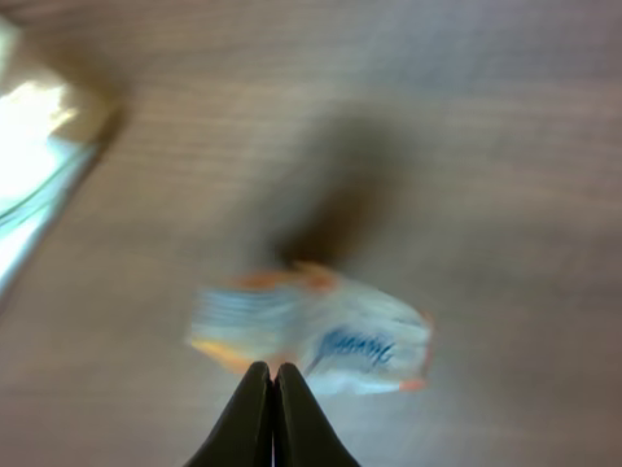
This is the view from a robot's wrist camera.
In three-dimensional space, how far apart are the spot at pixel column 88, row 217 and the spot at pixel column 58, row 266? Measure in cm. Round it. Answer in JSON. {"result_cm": 4}
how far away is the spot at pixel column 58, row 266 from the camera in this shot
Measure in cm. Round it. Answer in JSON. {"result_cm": 22}
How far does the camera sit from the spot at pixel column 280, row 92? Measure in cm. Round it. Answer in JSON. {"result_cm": 19}
